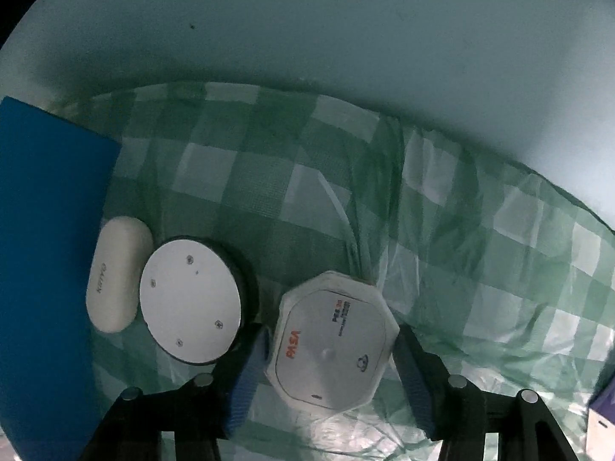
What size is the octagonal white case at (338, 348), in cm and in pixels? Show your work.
True size ~ 5.2 cm
Edges: (275, 327), (387, 364)
Apparent size = sqrt((387 - 275)**2 + (364 - 327)**2) = 118 px
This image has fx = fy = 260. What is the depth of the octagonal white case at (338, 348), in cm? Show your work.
Distance from the camera = focal length * true size / apparent size = 260 * 5.2 / 118 = 11.5 cm
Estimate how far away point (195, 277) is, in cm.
10.2
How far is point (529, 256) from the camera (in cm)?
12.1
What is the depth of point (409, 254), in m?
0.125
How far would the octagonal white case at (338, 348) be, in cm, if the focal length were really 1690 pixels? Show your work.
Distance from the camera = focal length * true size / apparent size = 1690 * 5.2 / 118 = 74.5 cm
